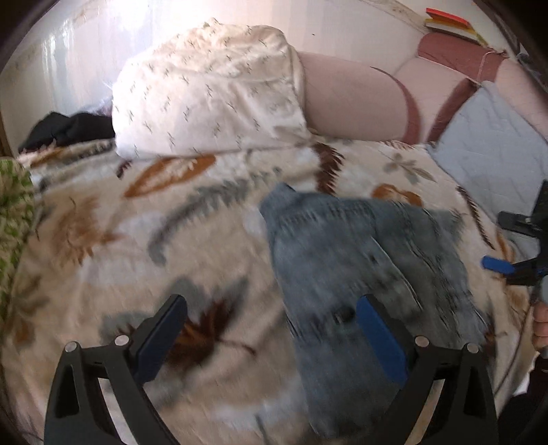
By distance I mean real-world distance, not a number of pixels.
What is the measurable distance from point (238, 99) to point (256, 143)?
0.09 meters

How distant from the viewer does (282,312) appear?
0.573ft

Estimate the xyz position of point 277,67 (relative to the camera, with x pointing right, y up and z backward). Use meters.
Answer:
(0.014, 0.339, -0.327)

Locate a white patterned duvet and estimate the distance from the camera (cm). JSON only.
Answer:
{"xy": [209, 99], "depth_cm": 28.2}

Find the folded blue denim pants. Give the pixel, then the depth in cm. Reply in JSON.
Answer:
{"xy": [370, 260], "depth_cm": 14.9}

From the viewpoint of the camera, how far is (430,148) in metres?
0.48

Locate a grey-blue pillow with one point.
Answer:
[493, 151]

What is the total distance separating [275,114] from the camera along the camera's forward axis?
1.037 feet

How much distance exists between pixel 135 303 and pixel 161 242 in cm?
7.7

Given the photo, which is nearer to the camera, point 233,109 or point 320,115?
point 233,109

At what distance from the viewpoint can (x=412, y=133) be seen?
0.49m

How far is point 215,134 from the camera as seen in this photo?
317 millimetres

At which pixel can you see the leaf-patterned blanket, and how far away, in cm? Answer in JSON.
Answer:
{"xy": [137, 246], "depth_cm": 20.5}

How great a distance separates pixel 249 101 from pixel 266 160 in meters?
0.11

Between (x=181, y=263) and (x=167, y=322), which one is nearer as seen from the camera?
(x=167, y=322)

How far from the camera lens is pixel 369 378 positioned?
0.10m

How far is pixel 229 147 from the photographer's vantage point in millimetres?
337

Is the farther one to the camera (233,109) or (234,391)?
(233,109)

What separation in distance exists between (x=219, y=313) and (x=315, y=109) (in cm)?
45.1

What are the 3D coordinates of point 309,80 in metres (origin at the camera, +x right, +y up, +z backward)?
(0.088, 0.349, -0.373)

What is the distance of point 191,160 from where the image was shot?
327 millimetres

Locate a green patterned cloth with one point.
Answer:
(14,212)

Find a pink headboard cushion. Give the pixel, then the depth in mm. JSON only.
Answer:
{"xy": [356, 103], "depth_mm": 416}
